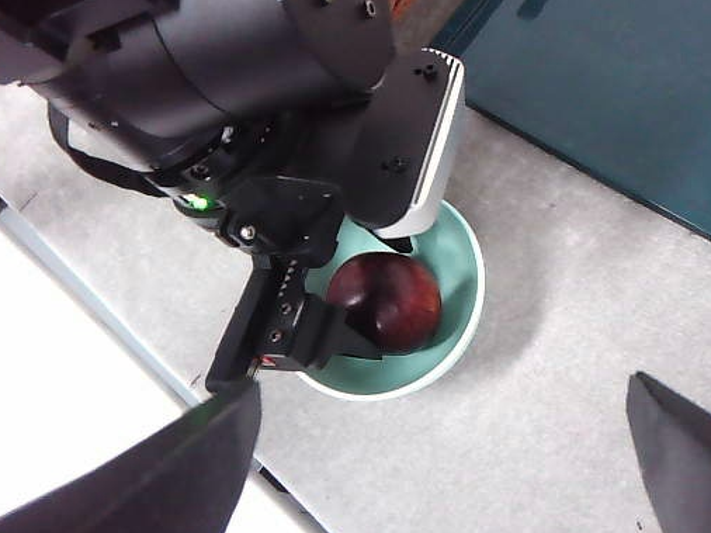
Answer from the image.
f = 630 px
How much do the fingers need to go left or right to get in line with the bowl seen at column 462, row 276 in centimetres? right by 1.1 cm
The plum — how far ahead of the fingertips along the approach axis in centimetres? about 19.1 cm
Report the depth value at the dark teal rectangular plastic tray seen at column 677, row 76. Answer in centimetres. about 39.3 cm
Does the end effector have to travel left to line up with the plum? yes
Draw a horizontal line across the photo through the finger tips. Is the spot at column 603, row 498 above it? no
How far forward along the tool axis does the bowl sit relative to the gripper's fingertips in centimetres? about 22.9 cm
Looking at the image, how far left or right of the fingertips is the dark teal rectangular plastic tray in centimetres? right by 14.4 cm
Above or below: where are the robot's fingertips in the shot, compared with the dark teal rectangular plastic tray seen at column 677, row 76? below
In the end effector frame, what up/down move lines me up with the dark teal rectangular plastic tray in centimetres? up by 2.6 cm
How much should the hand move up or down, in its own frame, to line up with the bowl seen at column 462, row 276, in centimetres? down by 7.8 cm
